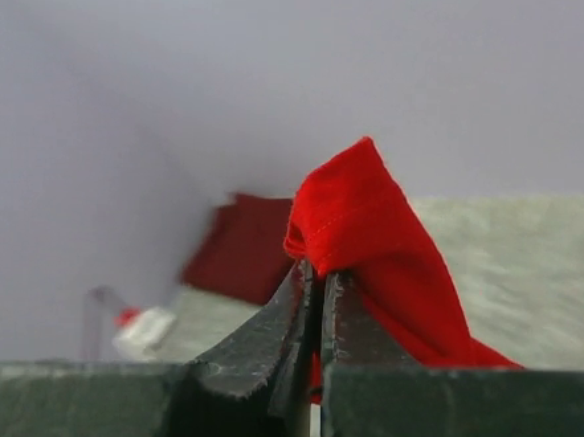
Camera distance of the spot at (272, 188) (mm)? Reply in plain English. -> The spot at (272, 188) has a depth from the camera of 975 millimeters.
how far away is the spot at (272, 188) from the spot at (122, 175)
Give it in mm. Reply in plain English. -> A string stretched from the spot at (122, 175) to the spot at (272, 188) would measure 276 millimeters.
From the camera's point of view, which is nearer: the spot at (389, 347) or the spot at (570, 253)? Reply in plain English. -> In this photo, of the spot at (389, 347) and the spot at (570, 253), the one closer to the camera is the spot at (389, 347).
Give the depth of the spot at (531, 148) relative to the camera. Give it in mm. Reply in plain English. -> The spot at (531, 148) is at a depth of 651 millimeters.
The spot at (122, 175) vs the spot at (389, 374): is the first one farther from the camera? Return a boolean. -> true
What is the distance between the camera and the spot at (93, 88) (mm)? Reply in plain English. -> The photo places the spot at (93, 88) at a depth of 934 millimeters.
